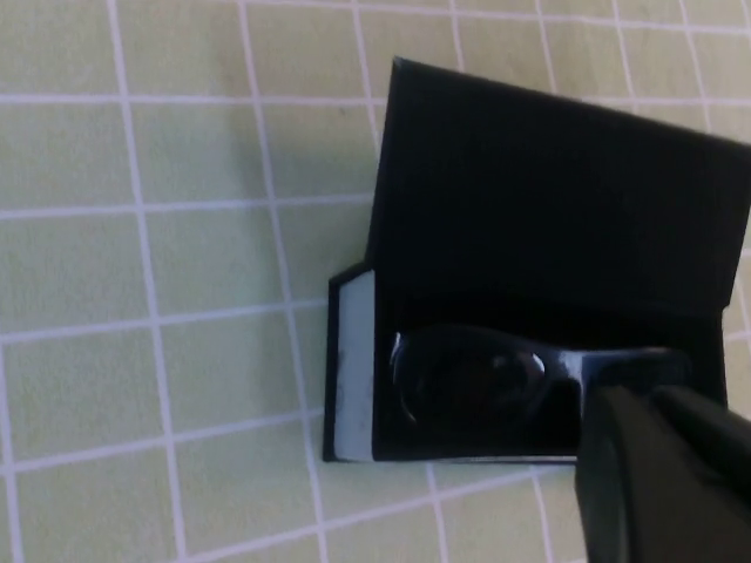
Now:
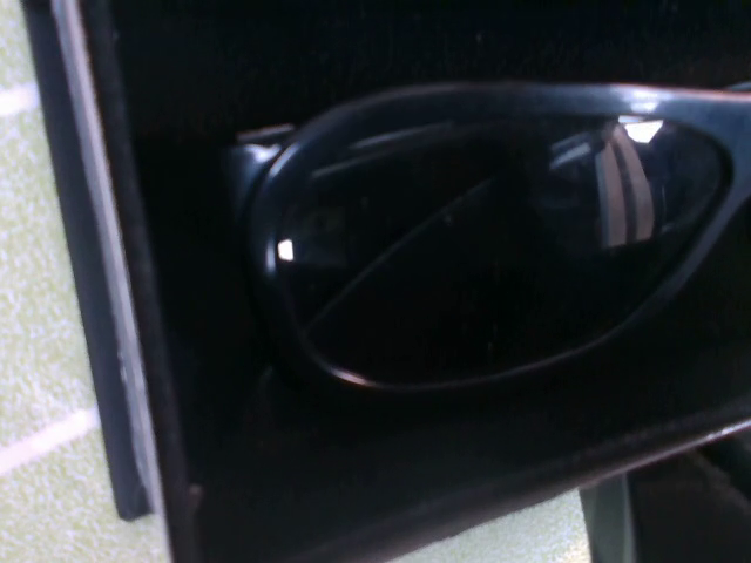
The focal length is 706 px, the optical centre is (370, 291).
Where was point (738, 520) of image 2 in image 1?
on the gripper
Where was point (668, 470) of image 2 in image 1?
on the gripper
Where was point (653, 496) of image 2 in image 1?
on the gripper
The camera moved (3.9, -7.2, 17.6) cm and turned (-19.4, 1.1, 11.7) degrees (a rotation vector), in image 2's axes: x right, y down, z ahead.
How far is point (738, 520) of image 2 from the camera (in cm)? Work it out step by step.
Same point in image 1: it moves with the camera, so can't triangulate
Estimated depth ~ 7.6 cm
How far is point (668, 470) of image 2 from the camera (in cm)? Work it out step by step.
Same point in image 1: it moves with the camera, so can't triangulate
Estimated depth ~ 8.6 cm
